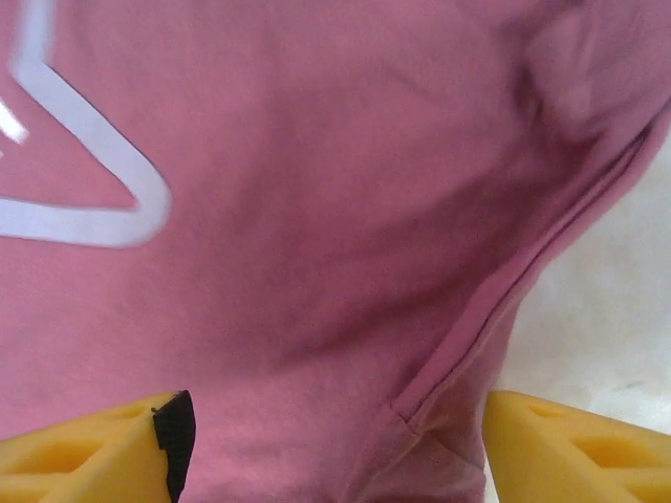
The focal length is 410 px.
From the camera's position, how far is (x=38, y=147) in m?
0.141

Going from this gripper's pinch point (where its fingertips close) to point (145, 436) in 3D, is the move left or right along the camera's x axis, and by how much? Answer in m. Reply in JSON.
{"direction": "left", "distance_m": 0.034}

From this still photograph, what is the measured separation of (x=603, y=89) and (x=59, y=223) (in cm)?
17.7

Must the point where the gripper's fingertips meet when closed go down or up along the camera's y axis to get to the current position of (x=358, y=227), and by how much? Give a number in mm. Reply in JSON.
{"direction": "up", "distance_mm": 44}

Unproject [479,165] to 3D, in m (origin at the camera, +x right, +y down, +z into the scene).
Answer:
(0.044, -0.028, 0.125)

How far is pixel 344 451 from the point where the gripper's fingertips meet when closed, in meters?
0.040

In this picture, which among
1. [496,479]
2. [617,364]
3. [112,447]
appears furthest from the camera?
[617,364]

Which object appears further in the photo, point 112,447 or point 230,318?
point 230,318

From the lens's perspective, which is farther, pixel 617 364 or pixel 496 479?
pixel 617 364

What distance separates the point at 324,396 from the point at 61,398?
8.9 cm

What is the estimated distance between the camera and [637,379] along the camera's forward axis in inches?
4.63

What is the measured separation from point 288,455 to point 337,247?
0.066 metres

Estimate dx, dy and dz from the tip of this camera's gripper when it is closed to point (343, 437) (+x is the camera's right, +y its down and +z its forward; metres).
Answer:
(0.002, 0.020, 0.032)

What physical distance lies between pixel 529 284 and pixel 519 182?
31 mm

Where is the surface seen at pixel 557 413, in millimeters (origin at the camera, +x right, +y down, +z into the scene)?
(42, 30, 78)

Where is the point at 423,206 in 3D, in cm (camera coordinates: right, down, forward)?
(2.7, -1.5, 12.6)

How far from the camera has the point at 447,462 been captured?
0.366ft

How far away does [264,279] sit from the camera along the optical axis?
131 mm

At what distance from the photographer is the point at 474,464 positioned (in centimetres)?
11.3

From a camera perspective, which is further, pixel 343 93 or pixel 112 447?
pixel 343 93

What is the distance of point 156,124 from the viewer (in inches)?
5.38

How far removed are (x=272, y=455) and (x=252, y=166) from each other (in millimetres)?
91

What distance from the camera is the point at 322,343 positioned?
0.128m

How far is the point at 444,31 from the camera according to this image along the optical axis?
12.7cm

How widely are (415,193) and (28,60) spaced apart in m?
0.142

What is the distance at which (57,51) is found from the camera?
0.142 metres

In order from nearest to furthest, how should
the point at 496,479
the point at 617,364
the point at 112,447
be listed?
the point at 112,447, the point at 496,479, the point at 617,364
